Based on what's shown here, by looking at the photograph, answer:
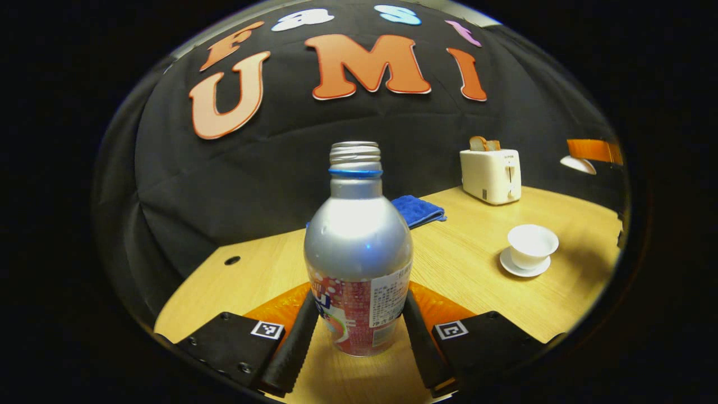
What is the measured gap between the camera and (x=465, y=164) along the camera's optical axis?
1.536 feet

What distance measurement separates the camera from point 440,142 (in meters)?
0.472

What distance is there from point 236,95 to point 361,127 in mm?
326

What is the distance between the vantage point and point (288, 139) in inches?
14.17

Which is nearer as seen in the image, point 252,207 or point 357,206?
point 357,206

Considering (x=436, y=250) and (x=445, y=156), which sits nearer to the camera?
(x=436, y=250)

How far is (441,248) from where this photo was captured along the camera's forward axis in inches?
11.00

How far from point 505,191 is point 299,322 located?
52.6 centimetres

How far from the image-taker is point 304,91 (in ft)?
1.044

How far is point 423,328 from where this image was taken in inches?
2.76

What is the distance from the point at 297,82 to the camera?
11.84 inches

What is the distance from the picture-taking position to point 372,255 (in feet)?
0.260

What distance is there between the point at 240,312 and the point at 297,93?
1.641 feet

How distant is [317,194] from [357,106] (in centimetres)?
26.4

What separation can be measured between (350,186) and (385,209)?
0.023 metres

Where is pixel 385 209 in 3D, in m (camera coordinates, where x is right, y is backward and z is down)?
(0.014, -0.092, 0.002)

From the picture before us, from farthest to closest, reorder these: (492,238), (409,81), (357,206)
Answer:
(409,81), (492,238), (357,206)

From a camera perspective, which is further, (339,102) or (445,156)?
(445,156)

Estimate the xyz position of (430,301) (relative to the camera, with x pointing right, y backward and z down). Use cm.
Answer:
(4.8, -9.7, 7.4)

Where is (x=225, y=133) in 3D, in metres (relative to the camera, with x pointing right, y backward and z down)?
(-0.311, -0.303, -0.189)

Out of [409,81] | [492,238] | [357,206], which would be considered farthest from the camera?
[409,81]

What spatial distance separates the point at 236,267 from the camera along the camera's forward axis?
319 mm

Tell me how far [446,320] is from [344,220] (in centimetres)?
8.7
